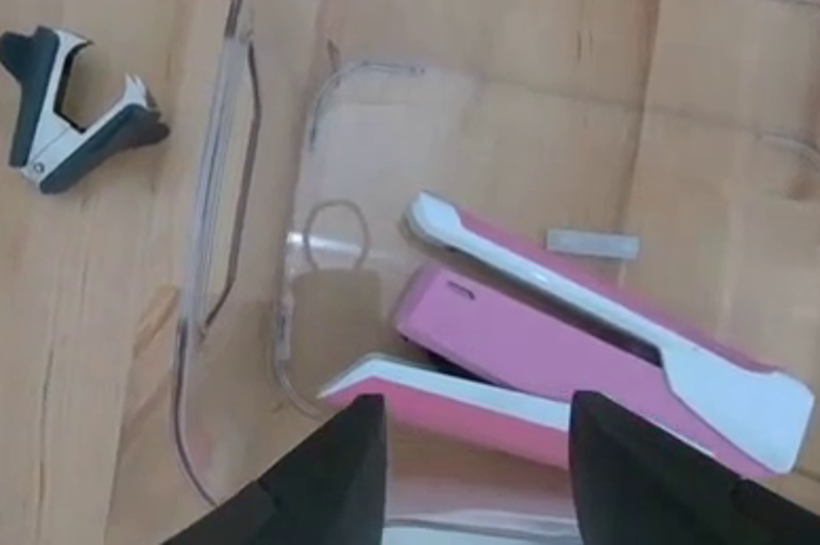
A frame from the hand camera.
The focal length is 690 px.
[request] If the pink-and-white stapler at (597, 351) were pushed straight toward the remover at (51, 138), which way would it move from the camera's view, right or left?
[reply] Left.
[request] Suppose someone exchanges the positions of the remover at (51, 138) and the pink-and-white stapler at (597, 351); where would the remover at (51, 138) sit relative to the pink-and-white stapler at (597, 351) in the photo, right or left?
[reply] Right.
